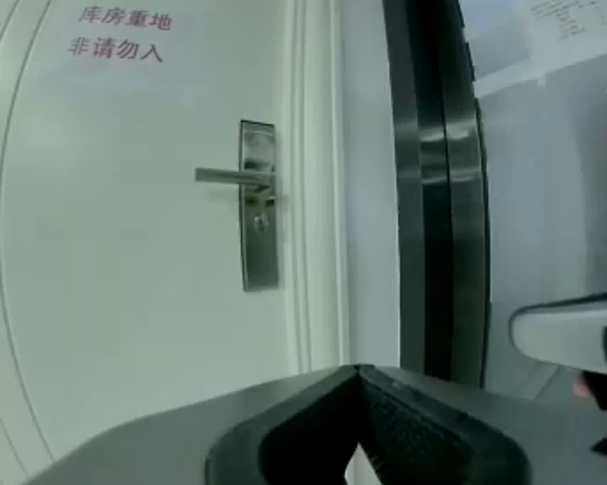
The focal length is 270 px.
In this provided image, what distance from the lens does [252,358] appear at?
1.665 ft

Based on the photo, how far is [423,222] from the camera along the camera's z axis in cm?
57.3

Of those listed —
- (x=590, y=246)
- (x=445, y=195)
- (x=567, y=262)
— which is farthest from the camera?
(x=445, y=195)

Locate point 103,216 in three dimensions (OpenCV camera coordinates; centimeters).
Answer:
(-33.3, -4.1, 40.4)

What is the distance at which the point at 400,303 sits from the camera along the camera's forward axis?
62.7 centimetres

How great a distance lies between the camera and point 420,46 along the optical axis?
0.595 metres

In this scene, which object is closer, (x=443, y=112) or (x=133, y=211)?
(x=133, y=211)

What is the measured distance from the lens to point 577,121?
34.1 centimetres

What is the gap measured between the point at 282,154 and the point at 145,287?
35.4 cm

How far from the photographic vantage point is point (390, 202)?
2.071ft

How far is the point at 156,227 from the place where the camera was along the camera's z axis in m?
0.444

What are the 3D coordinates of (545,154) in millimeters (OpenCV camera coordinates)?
(509, -192, 412)

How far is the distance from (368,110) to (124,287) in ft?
2.098

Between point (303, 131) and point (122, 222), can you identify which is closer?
point (122, 222)

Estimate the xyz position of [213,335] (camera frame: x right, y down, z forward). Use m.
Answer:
(-0.169, 0.170, 0.479)

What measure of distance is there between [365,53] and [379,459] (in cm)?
79.8

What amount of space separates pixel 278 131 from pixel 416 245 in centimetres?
40.2

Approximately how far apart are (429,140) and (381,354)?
0.551 m

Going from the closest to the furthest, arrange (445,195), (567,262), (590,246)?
(590,246)
(567,262)
(445,195)

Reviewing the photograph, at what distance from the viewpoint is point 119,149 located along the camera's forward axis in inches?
16.28

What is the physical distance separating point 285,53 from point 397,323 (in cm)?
70.2

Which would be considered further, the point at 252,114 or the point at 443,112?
the point at 443,112

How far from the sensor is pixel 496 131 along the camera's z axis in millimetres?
505
